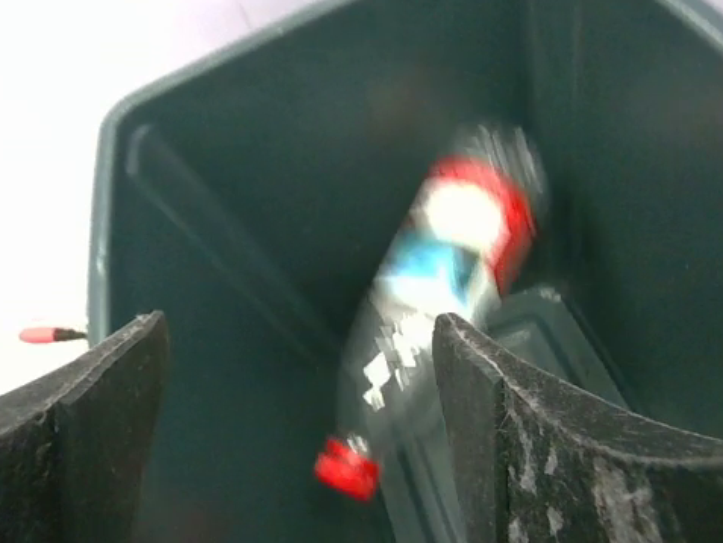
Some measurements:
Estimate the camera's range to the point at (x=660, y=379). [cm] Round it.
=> ~40 cm
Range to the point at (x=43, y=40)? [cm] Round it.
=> ~38 cm
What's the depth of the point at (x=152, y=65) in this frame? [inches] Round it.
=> ~15 in
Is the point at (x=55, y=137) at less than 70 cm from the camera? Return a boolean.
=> true
